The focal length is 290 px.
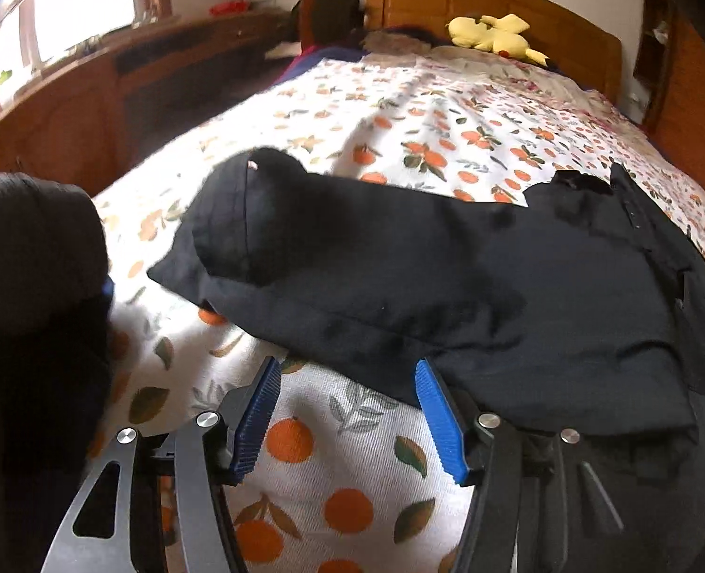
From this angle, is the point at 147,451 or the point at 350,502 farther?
the point at 350,502

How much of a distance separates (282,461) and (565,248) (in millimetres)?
214

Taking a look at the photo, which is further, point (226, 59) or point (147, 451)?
point (226, 59)

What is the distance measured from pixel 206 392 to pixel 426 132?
0.337 meters

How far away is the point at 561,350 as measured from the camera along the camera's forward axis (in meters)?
0.123

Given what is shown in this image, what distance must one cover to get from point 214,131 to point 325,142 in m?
0.211

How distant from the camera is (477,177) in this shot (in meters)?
0.258

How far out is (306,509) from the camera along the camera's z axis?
0.101 meters

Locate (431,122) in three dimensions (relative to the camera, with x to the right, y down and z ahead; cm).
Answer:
(10.3, -21.1, 32.2)

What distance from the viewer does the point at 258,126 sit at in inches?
13.92

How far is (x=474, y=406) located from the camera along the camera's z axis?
7.9cm

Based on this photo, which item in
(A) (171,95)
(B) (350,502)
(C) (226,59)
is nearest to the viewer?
(B) (350,502)

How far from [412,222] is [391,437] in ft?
0.388

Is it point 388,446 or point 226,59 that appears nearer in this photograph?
point 388,446

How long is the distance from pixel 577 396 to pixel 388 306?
0.364 feet

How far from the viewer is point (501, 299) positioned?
0.481 feet

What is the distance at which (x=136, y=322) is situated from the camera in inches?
6.08

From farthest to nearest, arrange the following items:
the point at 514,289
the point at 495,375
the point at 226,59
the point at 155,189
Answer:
the point at 226,59 → the point at 155,189 → the point at 514,289 → the point at 495,375

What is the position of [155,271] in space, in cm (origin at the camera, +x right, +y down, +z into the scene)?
(-13.8, -1.1, 17.0)

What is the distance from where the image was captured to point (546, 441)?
0.199ft

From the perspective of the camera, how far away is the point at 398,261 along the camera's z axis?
0.152m

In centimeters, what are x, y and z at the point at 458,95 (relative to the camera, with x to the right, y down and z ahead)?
(20.3, -36.3, 43.8)

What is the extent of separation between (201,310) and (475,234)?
178 millimetres
